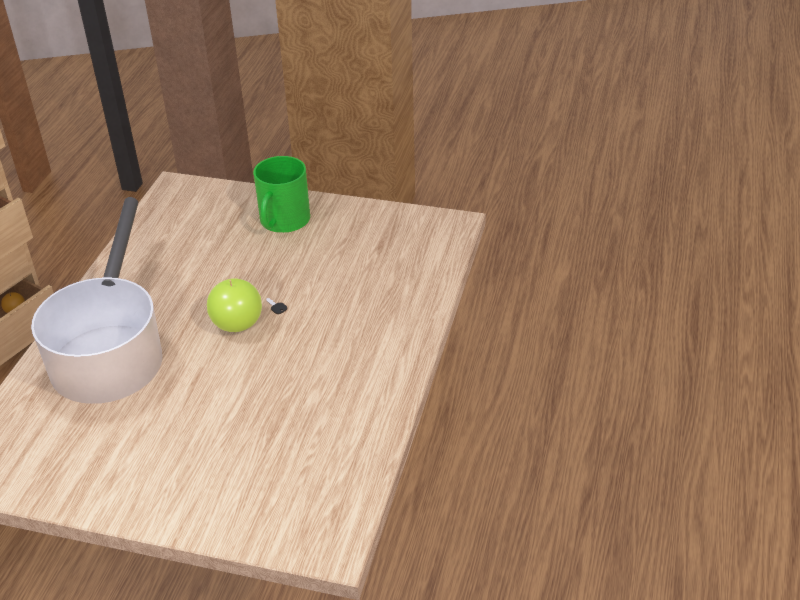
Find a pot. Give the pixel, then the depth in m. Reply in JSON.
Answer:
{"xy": [100, 328], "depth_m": 1.655}

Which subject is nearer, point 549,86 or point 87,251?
point 87,251

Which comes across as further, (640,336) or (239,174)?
(239,174)

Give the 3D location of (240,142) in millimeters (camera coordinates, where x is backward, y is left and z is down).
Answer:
(-3372, 497, -491)

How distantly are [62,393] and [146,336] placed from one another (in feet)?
0.495

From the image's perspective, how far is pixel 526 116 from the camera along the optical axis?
3835mm

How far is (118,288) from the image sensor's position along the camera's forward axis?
161.1 cm

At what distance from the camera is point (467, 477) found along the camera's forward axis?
2.586 m

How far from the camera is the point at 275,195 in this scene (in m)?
1.786

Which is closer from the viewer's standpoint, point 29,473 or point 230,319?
point 29,473

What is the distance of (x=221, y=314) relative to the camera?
1.599 meters

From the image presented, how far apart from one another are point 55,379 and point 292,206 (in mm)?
492

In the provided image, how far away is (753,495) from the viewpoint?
2522 mm

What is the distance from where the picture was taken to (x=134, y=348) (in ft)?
4.954

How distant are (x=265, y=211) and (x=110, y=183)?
6.462 feet

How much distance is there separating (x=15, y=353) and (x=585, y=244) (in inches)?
65.59

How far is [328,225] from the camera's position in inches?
72.75

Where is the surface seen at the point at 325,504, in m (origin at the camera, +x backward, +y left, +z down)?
(-1.389, 0.096, 0.263)
